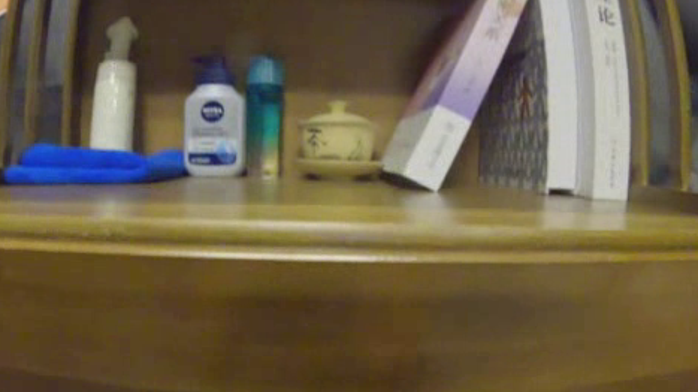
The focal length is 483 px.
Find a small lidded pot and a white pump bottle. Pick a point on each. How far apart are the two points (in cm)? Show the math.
Small lidded pot: at (337, 132), depth ≈ 41.8 cm
White pump bottle: at (113, 90), depth ≈ 45.5 cm
Gap in the image plane ≈ 23.3 cm
Depth gap = 45.5 - 41.8 = 3.7 cm
Distance = √(gap in the image plane² + depth gap²) = √(23.3² + 3.7²) = 23.6 cm
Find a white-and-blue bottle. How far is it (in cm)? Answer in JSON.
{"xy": [214, 118], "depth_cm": 45.8}
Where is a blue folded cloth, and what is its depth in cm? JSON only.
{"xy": [93, 165], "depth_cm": 37.5}
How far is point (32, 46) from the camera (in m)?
0.395
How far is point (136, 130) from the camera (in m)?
0.513
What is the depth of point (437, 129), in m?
0.323
